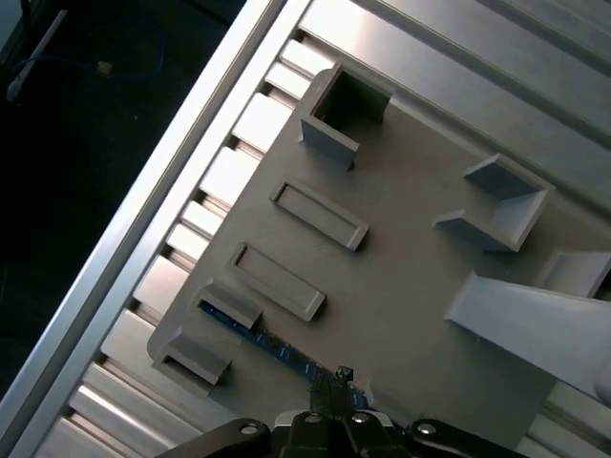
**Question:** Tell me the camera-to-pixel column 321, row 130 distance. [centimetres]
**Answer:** approx. 18.8 cm

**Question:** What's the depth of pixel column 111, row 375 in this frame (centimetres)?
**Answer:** approx. 23.4 cm

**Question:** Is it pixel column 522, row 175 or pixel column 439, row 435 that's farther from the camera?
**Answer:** pixel column 522, row 175

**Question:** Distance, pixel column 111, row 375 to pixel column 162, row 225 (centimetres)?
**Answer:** approx. 9.9 cm

